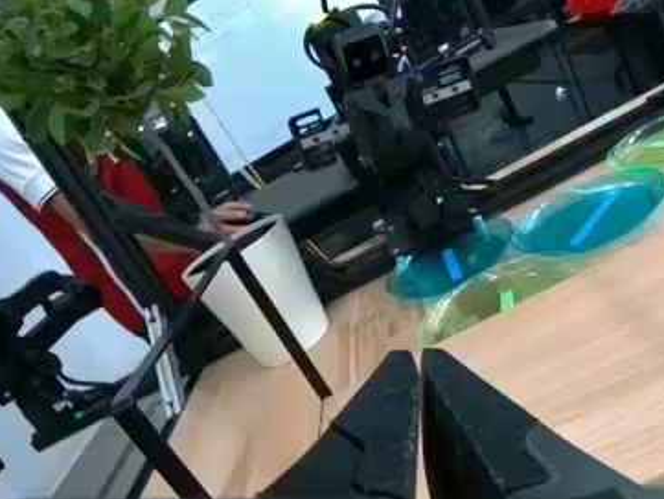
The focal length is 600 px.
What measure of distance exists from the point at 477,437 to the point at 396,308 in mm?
581

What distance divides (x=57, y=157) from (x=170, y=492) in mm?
425

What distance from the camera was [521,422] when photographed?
0.073m

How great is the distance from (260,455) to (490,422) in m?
0.474

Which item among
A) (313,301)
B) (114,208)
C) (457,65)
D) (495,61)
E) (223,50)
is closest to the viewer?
(457,65)

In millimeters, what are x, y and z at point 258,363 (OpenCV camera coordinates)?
(-87, 136, 716)

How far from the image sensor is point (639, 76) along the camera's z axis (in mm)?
3170

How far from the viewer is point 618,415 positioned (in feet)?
0.891

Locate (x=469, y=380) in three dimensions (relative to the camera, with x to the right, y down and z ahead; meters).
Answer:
(0.021, 0.019, 0.088)

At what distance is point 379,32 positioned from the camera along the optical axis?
1.902 ft

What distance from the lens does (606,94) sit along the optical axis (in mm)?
3444

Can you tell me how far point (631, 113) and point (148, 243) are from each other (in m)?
0.650

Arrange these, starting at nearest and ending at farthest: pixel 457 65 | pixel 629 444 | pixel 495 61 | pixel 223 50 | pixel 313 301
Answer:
pixel 629 444
pixel 457 65
pixel 313 301
pixel 495 61
pixel 223 50

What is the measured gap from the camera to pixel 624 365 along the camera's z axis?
0.301 m

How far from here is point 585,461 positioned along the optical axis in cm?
6.4

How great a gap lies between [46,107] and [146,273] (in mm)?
250

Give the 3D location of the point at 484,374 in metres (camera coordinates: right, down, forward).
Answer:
(0.095, 0.077, 0.363)

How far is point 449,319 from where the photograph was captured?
55.0 cm

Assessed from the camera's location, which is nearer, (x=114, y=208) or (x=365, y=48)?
(x=365, y=48)

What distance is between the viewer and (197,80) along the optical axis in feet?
2.156

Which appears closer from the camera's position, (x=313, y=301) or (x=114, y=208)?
(x=313, y=301)

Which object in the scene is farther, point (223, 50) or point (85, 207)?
point (223, 50)
